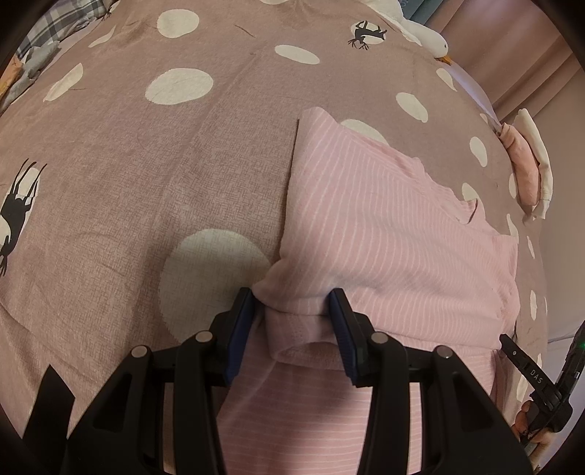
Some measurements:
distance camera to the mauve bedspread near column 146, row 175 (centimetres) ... 12
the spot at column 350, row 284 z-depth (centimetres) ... 11
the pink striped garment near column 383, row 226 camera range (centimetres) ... 13
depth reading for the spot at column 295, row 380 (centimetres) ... 10
